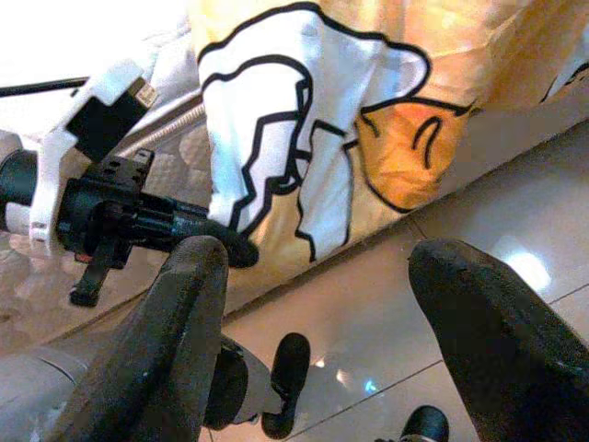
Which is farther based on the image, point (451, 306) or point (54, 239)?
point (54, 239)

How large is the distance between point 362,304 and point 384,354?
0.318ft

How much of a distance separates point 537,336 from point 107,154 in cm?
20.5

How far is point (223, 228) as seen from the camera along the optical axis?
219mm

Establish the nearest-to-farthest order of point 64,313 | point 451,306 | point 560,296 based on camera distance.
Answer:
point 451,306, point 64,313, point 560,296

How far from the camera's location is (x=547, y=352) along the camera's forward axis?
2.32 inches

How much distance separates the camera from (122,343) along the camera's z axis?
6.1cm

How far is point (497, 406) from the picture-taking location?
0.228ft

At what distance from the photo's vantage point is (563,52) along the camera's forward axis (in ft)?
1.162

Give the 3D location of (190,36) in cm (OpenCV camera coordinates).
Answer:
(-8.3, -14.4, 29.4)

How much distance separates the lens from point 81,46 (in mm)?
293

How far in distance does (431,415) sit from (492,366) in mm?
621

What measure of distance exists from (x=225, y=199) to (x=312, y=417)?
1.920 ft

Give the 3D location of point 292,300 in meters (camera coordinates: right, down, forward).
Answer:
(-0.006, 0.165, 0.750)

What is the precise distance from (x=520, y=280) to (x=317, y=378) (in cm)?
67.7

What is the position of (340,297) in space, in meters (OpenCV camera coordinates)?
(0.089, 0.154, 0.726)

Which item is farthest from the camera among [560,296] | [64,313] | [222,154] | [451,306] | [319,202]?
[560,296]

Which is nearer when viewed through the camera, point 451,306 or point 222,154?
point 451,306

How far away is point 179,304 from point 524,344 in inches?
2.32

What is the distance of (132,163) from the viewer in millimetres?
228

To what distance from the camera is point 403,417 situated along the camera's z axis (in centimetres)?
63.0

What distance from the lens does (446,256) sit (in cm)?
8.5

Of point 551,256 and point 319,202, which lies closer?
point 319,202
